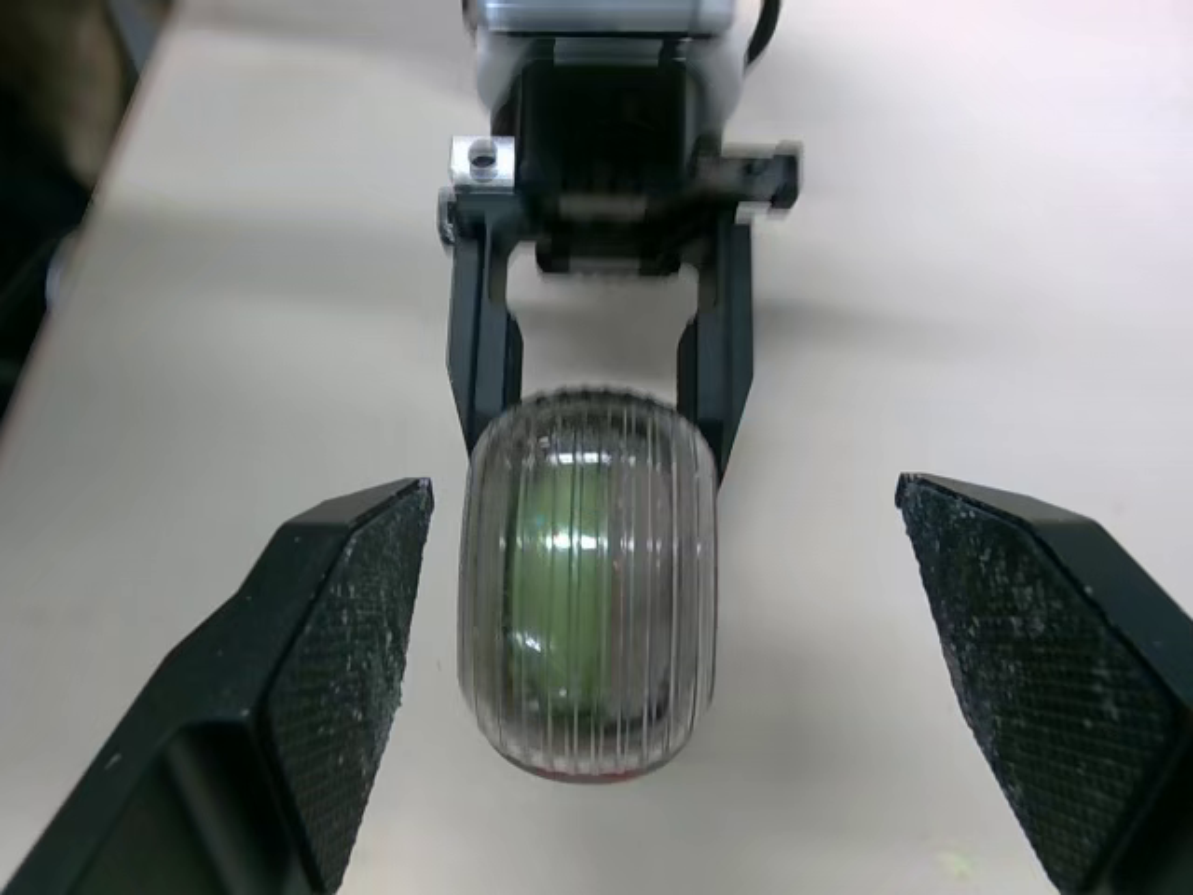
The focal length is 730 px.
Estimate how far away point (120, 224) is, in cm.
27.8
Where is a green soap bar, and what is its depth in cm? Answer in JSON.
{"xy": [562, 582], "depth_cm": 12.5}
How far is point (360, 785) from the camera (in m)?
0.075
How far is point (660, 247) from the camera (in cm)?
19.2
